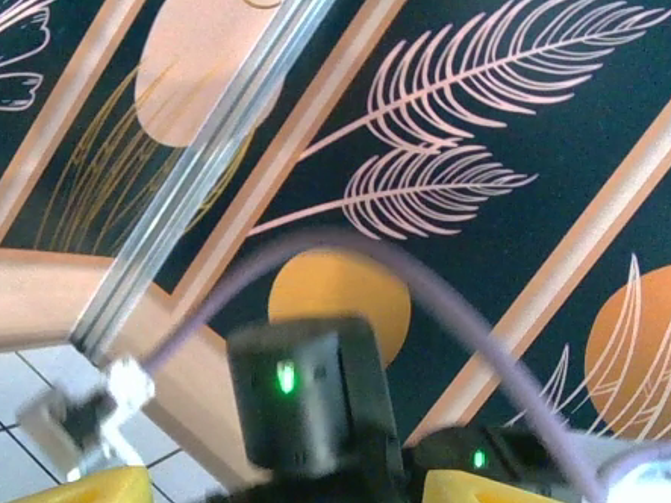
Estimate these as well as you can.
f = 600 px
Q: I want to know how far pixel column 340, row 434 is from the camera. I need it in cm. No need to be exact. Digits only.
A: 26
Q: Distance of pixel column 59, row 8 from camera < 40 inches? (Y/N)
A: Y
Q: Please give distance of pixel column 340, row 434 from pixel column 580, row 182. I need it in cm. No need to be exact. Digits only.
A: 53
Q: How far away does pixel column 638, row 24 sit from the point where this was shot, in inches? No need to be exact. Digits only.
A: 27
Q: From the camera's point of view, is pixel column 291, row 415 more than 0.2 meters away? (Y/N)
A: Y
